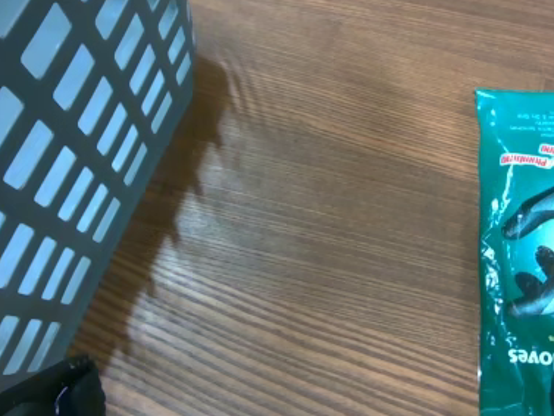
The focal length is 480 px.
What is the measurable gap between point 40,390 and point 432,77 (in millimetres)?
336

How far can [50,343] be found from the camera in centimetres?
26.9

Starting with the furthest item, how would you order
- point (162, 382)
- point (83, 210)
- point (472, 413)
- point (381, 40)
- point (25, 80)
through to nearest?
point (381, 40) > point (162, 382) > point (472, 413) > point (83, 210) > point (25, 80)

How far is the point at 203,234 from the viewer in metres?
0.327

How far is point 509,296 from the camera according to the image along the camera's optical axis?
0.907ft

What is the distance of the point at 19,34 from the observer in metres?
0.167

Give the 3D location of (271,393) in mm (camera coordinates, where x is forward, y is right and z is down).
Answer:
(289, -3, 112)

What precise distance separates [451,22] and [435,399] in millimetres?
281

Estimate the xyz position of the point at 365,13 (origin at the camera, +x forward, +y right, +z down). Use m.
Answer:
(0.375, 0.071, -0.155)

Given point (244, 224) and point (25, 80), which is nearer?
point (25, 80)

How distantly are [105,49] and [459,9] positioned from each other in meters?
0.283

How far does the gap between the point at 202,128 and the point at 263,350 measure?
0.163 meters

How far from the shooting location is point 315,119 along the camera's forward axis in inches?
13.69

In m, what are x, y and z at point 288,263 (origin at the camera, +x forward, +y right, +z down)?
(0.314, 0.009, 0.037)

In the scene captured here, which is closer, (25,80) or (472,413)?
(25,80)

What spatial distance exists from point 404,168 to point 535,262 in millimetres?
106

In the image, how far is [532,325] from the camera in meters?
0.268

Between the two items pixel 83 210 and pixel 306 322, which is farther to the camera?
pixel 306 322

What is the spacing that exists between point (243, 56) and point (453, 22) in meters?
0.168

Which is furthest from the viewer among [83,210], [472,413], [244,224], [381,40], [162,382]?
[381,40]

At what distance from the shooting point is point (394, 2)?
37.7 centimetres

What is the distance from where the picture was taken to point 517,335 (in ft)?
0.878

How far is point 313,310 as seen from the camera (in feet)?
0.991
